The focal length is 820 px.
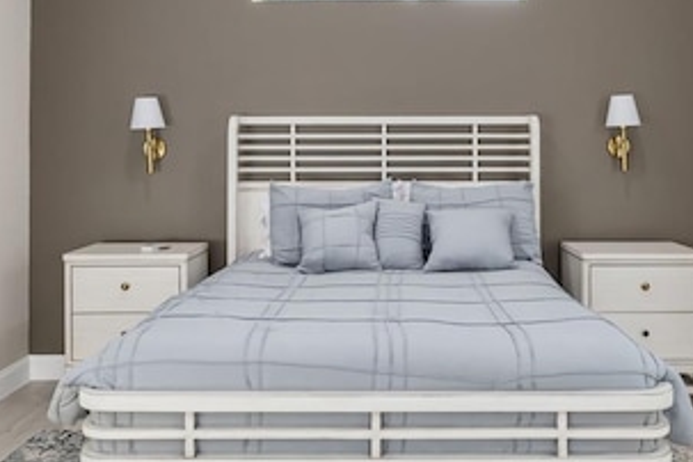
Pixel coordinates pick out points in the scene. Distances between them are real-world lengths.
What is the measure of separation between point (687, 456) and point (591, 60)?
7.06ft

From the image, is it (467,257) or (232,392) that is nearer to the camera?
(232,392)

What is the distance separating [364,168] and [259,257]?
77 cm

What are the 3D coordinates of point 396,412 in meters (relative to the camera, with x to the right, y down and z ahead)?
(0.15, 0.51, 2.39)

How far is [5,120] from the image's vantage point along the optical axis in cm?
450

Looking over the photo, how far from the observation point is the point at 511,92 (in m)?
4.44

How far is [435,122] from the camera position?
4.42m

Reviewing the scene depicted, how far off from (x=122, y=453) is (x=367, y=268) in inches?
62.3

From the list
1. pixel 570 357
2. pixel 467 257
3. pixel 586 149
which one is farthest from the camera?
pixel 586 149

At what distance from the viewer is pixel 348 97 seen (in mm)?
4547

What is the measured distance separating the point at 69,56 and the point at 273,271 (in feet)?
6.16

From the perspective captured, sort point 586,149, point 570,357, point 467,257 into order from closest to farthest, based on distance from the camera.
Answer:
point 570,357 → point 467,257 → point 586,149

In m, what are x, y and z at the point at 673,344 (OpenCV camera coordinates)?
(1.62, 0.56, 3.96)

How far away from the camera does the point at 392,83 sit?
178 inches

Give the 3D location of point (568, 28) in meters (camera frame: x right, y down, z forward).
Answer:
(1.24, -1.13, 4.37)

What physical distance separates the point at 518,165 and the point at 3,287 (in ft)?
9.12

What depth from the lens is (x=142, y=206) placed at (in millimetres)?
4730

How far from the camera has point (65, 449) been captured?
12.2ft

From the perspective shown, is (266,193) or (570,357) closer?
(570,357)

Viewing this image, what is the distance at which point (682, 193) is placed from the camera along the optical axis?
14.4 feet

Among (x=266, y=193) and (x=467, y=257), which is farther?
(x=266, y=193)

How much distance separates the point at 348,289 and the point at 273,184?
47.2 inches

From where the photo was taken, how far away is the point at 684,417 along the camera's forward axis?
7.98ft
